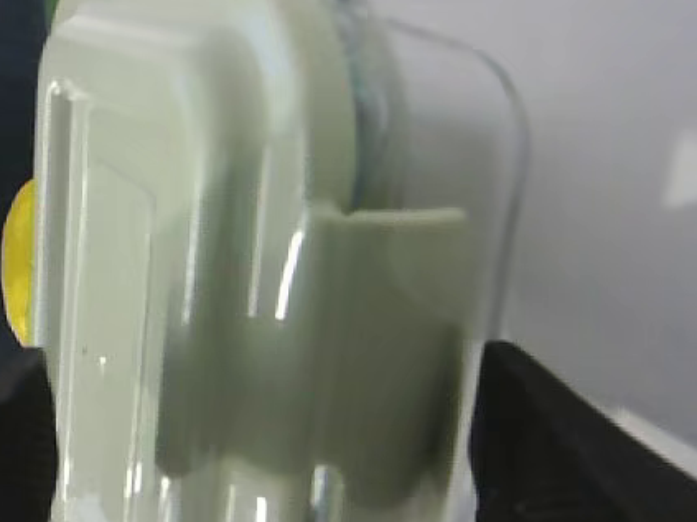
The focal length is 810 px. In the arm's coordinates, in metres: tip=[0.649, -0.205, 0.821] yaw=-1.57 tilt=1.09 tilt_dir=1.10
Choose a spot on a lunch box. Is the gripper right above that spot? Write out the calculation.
Lunch box: pixel (229, 308)
Going straight down, the gripper lands at: (257, 399)
Error right in the image: about 0.013 m, ignoring height (the point only appears left of the landing spot because of the viewpoint)
Error up in the image: about 0.015 m
Image right, in the arm's axes = (cos(yaw), sin(yaw)) = (cos(-1.57), sin(-1.57)) = (0.001, -1.000)
Image up, in the arm's axes = (-sin(yaw), cos(yaw)) = (1.000, 0.001)
Move = error right * image right + error up * image up = 0.013 * (0.001, -1.000) + 0.015 * (1.000, 0.001) = (0.015, -0.013) m
New position = tip + move = (0.649, -0.205) + (0.015, -0.013) = (0.664, -0.218) m
Length of the move = sqrt(0.015^2 + (-0.013)^2) = 0.01985 m
Lined up (within 0.02 m)? 0.01985 < 0.02, so yes
